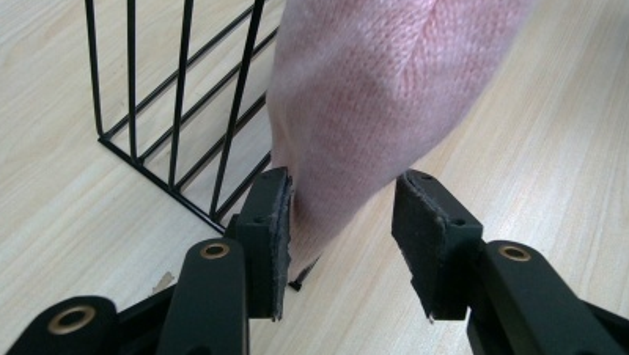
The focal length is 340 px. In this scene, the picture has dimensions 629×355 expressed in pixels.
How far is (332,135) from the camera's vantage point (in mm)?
65

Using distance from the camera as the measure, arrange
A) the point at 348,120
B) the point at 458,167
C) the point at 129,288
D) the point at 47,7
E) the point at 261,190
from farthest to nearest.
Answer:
1. the point at 47,7
2. the point at 458,167
3. the point at 129,288
4. the point at 261,190
5. the point at 348,120

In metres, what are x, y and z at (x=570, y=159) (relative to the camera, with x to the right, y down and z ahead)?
(0.184, -0.013, 0.244)

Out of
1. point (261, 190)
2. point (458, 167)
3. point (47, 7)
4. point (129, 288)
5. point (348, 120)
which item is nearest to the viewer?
point (348, 120)

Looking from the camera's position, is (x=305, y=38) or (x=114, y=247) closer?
(x=305, y=38)

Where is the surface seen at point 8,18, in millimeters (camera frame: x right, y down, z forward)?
(-240, -125, 264)

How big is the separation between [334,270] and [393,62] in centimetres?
15.9

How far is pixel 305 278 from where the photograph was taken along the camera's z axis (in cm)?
20.0

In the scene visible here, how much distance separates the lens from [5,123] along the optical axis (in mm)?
227

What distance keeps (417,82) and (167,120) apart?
0.690 ft

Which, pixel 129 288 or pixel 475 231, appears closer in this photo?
pixel 475 231

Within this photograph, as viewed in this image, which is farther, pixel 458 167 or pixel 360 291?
pixel 458 167

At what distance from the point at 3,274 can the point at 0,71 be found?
151 millimetres

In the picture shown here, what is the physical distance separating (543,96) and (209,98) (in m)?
0.255

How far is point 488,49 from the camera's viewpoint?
0.215 ft

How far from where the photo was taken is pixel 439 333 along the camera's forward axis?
0.194 m

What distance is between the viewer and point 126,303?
0.188 metres

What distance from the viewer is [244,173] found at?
0.732ft

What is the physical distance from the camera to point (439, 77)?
0.218ft

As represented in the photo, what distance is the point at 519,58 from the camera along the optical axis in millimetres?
279

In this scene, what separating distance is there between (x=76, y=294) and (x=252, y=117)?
149mm

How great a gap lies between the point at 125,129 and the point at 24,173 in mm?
65

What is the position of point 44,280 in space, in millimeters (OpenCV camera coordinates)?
(-151, 58, 190)
